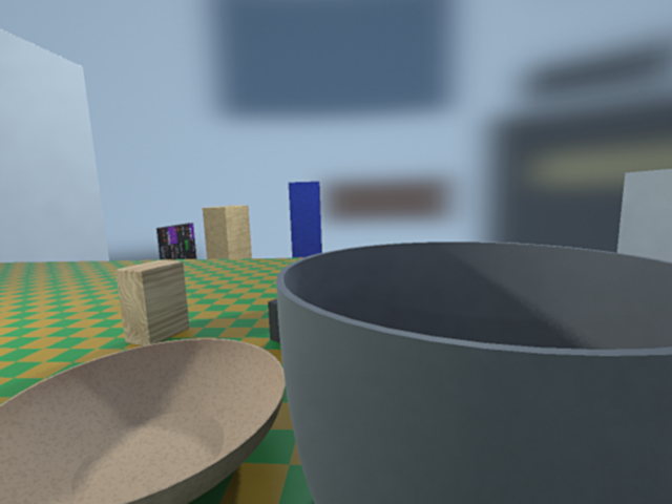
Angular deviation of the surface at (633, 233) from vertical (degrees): 0
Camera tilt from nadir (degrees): 81
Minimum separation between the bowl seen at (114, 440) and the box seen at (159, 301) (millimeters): 89
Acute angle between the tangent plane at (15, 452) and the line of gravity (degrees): 47
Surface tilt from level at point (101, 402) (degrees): 37
